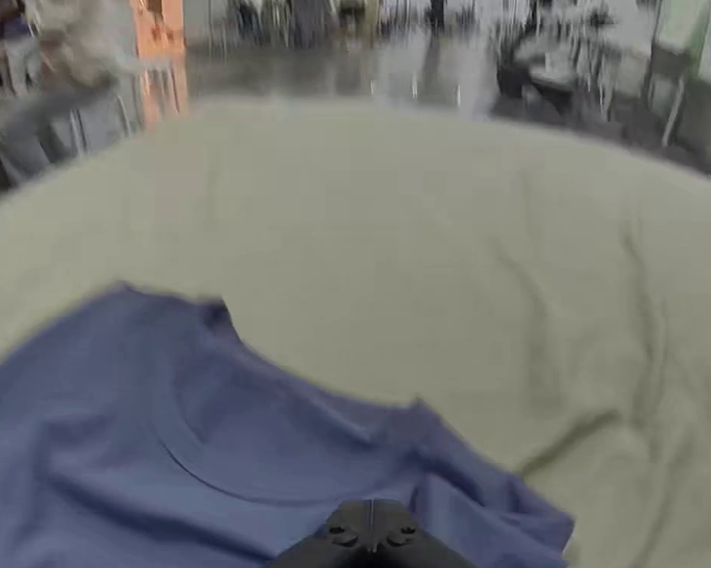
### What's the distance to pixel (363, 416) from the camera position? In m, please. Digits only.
0.233

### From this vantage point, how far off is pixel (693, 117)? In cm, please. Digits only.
301.3

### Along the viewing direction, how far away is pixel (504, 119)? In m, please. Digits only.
3.006

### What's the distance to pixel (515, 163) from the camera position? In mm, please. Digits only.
651

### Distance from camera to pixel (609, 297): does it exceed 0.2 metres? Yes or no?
yes

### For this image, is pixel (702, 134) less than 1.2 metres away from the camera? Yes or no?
no

